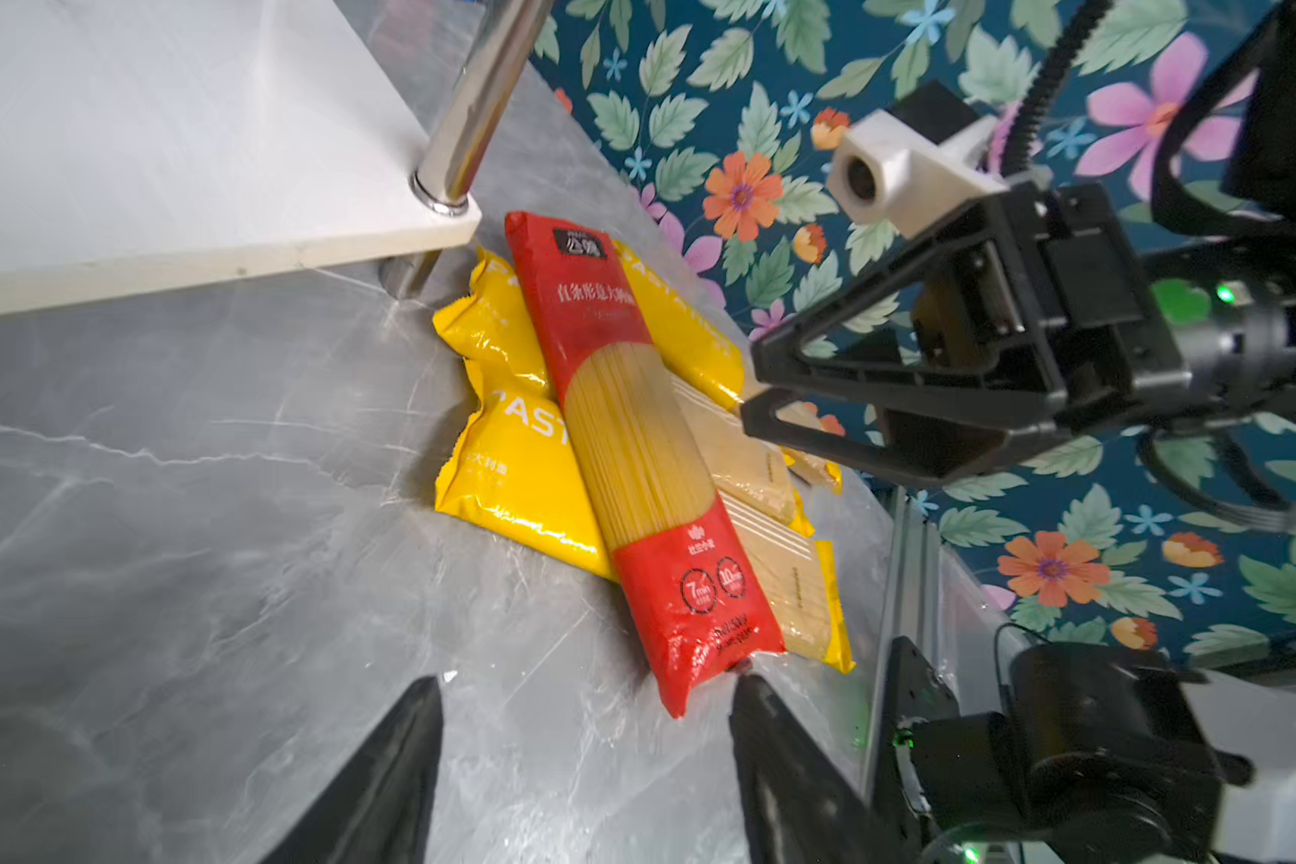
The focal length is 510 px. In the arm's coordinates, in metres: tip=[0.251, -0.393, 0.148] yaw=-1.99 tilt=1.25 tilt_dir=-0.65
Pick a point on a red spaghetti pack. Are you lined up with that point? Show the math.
Red spaghetti pack: at (642, 458)
Where the gripper would land, going straight down: (371, 795)
Offset right in the image ≈ 0.095 m
Offset up in the image ≈ 0.145 m
Image right, in the arm's axes = (cos(yaw), sin(yaw)) = (cos(-1.99), sin(-1.99)) = (-0.407, -0.913)
Image up, in the arm's axes = (-sin(yaw), cos(yaw)) = (0.913, -0.407)
Move = offset right × image right + offset up × image up = 0.095 × (-0.407, -0.913) + 0.145 × (0.913, -0.407) = (0.094, -0.146) m
New position = tip + move = (0.251, -0.393) + (0.094, -0.146) = (0.345, -0.539) m
Distance to move = √(0.094² + (-0.146)²) = 0.174 m
Lined up (within 0.02 m)? 0.174 ≥ 0.02, so no
